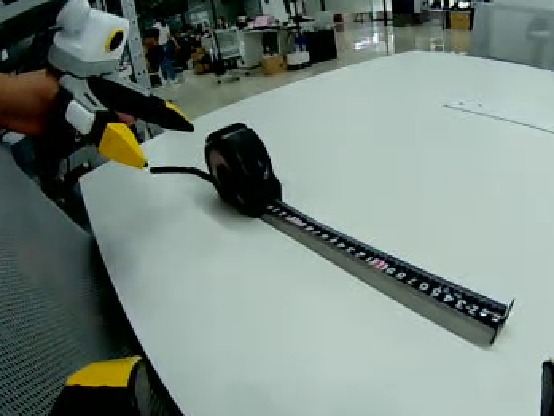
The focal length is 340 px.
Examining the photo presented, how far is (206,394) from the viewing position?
0.192 m

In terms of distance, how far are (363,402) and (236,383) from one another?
8.1 centimetres

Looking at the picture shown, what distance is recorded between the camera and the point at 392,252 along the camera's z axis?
0.264 m

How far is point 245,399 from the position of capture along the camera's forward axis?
0.184 meters

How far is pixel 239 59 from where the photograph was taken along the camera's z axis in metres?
5.241

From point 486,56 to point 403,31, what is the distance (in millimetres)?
4984

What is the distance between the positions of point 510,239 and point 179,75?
622.7cm

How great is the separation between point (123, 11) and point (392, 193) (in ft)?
3.513

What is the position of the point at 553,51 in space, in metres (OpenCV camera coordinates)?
(1.058, -0.636, 0.894)

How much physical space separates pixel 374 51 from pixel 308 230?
5318 millimetres

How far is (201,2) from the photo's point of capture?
5.813 m

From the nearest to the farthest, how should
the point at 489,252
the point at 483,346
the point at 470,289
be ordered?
the point at 483,346, the point at 470,289, the point at 489,252

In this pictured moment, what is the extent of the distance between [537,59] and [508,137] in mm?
1022

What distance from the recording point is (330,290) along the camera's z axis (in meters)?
0.246

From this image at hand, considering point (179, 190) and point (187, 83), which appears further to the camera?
point (187, 83)

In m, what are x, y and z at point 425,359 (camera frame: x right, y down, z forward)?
(0.088, 0.094, 0.178)

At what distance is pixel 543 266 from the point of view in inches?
8.07

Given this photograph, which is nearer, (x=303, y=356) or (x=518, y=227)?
(x=303, y=356)

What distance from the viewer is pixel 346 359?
19.4 centimetres

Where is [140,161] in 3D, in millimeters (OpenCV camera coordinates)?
(-117, -38, 271)

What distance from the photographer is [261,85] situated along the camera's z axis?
4.227m

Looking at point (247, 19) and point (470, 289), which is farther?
point (247, 19)

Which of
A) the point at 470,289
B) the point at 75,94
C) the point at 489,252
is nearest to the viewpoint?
the point at 470,289
